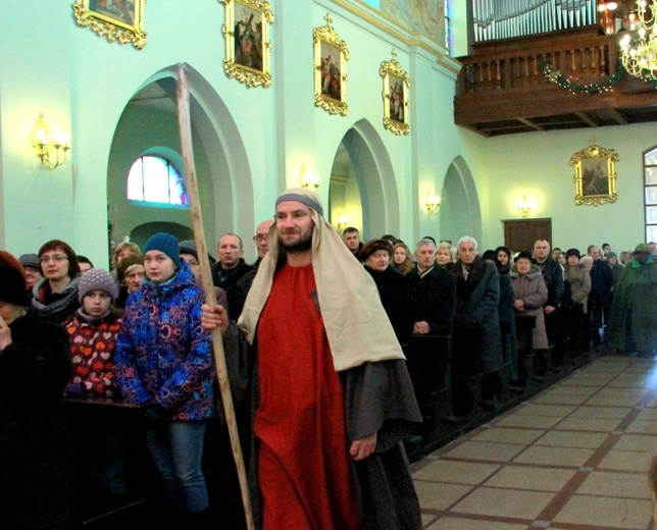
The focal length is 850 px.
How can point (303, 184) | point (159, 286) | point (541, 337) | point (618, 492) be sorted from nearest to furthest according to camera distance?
1. point (159, 286)
2. point (618, 492)
3. point (541, 337)
4. point (303, 184)

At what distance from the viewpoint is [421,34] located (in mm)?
17484

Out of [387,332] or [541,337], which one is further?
[541,337]

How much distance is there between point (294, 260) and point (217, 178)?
938cm

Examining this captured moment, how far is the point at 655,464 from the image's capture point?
1.77 meters

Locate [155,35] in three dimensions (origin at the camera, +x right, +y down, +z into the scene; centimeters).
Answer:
(-217, -289, 1068)

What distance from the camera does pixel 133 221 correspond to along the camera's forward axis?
57.1 feet

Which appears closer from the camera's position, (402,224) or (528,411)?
(528,411)

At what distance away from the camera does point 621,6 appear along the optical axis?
20.5 metres

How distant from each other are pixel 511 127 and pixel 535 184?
1.60 metres

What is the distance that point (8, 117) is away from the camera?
8492mm

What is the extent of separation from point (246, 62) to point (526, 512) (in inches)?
343

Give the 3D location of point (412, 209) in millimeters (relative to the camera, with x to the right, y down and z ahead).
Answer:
(1740, -1150, 17594)

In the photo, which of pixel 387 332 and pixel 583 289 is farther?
pixel 583 289

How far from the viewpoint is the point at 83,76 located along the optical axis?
31.7 feet

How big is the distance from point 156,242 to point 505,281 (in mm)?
5798

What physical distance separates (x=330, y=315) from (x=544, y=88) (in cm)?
1664

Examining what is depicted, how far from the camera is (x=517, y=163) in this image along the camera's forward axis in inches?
861

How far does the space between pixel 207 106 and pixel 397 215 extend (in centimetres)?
593

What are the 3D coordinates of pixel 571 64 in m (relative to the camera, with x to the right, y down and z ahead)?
(5.37, -4.42, 18.77)

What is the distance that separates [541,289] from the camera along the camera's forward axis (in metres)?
10.5

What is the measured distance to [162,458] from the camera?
4527mm

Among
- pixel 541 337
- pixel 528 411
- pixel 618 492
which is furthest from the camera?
pixel 541 337
